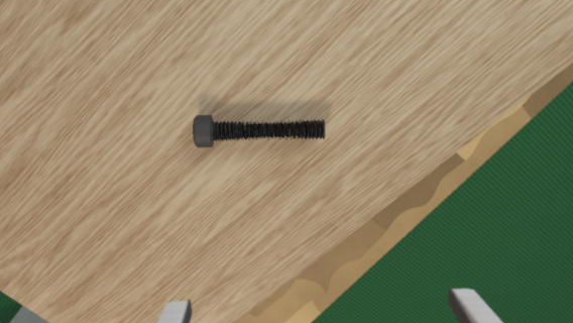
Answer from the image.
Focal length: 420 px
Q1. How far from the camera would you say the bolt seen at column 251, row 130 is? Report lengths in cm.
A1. About 39.2 cm

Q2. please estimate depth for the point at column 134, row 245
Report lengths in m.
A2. About 0.461 m

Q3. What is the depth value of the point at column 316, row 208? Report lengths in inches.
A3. About 17.8 in

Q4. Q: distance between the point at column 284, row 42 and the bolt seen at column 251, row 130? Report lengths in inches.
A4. About 3.4 in

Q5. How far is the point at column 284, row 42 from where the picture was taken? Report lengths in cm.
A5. About 38.5 cm

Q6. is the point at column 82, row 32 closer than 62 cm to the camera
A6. Yes

